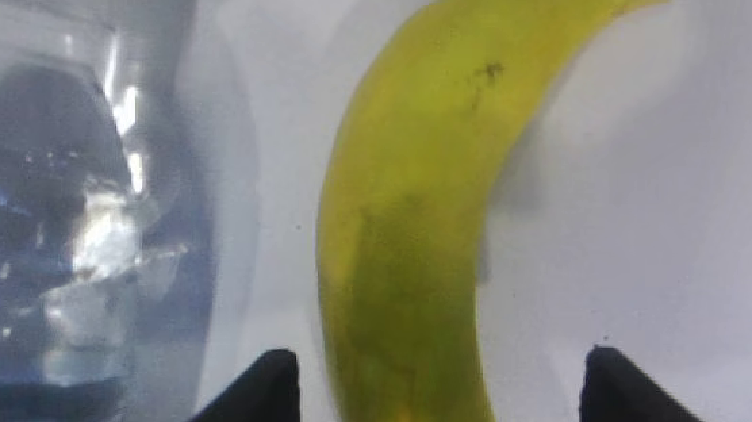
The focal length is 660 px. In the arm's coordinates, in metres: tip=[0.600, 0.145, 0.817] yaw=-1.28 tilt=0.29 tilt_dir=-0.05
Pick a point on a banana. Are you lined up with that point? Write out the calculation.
Banana: at (445, 100)
Going straight down, the gripper lands at: (439, 389)
Gap right in the picture ≈ 0.001 m
Gap up in the picture ≈ 0.054 m
Picture right, in the arm's axes = (cos(yaw), sin(yaw)) = (cos(-1.28), sin(-1.28)) = (0.287, -0.958)
Picture up, in the arm's axes = (-sin(yaw), cos(yaw)) = (0.958, 0.287)
Move = gap right × picture right + gap up × picture up = 0.001 × (0.287, -0.958) + 0.054 × (0.958, 0.287) = (0.052, 0.015) m
Goal = tip + move = (0.600, 0.145) + (0.052, 0.015) = (0.652, 0.160) m
Distance to move = √(0.052² + 0.015²) = 0.054 m
Lined up (within 0.02 m)? 0.054 ≥ 0.02, so no
